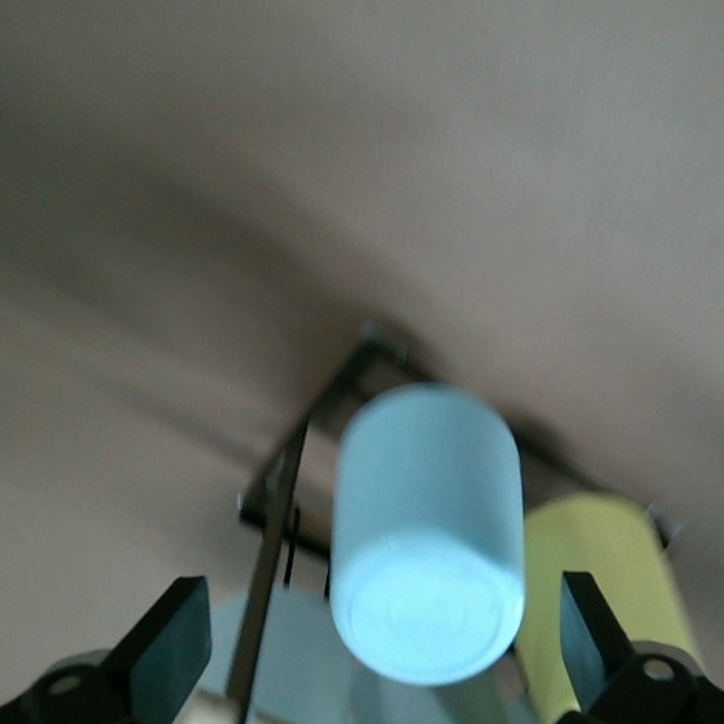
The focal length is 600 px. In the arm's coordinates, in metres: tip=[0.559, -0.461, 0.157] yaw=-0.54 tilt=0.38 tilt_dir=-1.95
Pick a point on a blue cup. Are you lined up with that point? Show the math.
Blue cup: at (430, 539)
Spot straight below the gripper: (387, 553)
Error right in the picture ≈ 0.013 m
Error up in the picture ≈ 0.006 m
Picture right, in the arm's axes = (cos(yaw), sin(yaw)) = (cos(-0.54), sin(-0.54)) = (0.858, -0.514)
Picture up, in the arm's axes = (-sin(yaw), cos(yaw)) = (0.514, 0.858)
Move = error right · picture right + error up · picture up = 0.013 · (0.858, -0.514) + 0.006 · (0.514, 0.858) = (0.014, -0.002) m
Target = tip + move = (0.559, -0.461) + (0.014, -0.002) = (0.573, -0.463) m
Distance to move = √(0.014² + (-0.002)²) = 0.014 m
Lined up (within 0.02 m)? 0.014 < 0.02, so yes
